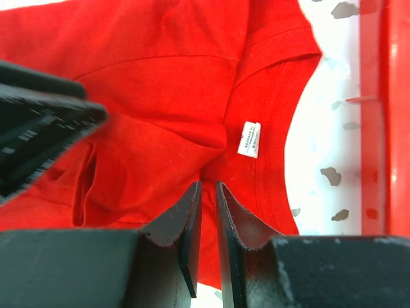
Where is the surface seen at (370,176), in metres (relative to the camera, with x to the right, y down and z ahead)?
(0.125, 0.015, 0.195)

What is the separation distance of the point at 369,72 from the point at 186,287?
191 mm

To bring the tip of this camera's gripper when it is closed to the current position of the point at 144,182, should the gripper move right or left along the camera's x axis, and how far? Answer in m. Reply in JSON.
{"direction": "left", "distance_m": 0.051}

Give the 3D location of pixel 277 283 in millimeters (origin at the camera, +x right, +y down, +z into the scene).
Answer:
(9, 16, 33)

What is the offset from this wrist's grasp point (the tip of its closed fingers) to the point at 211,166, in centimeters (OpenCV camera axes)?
(0.3, -1.1, 6.5)

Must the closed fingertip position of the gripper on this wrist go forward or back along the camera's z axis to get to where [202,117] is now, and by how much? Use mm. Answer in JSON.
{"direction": "forward", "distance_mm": 59}

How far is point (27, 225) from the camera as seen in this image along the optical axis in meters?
0.237

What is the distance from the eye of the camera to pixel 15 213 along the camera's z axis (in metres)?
0.238

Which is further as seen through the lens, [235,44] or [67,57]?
[67,57]

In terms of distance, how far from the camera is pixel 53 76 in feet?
0.561

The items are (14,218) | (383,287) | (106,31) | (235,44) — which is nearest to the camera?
(383,287)

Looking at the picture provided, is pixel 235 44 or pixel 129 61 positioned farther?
pixel 129 61

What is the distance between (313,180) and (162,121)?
135 mm

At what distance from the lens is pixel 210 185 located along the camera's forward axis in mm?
214

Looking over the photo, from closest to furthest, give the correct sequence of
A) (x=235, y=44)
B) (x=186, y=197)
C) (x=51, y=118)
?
1. (x=186, y=197)
2. (x=51, y=118)
3. (x=235, y=44)

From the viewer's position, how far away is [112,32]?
0.200 metres

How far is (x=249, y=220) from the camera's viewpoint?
0.089 m

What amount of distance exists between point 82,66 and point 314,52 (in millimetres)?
185

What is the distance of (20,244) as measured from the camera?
32 mm

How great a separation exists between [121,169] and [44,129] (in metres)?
0.070

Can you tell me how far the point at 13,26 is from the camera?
0.703 ft

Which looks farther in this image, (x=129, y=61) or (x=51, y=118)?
(x=129, y=61)

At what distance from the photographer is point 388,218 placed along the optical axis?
0.138 meters

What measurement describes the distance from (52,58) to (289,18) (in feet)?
0.643

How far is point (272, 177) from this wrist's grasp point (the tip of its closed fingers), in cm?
8.4

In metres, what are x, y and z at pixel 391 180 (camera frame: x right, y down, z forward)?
(0.097, 0.012, 0.133)
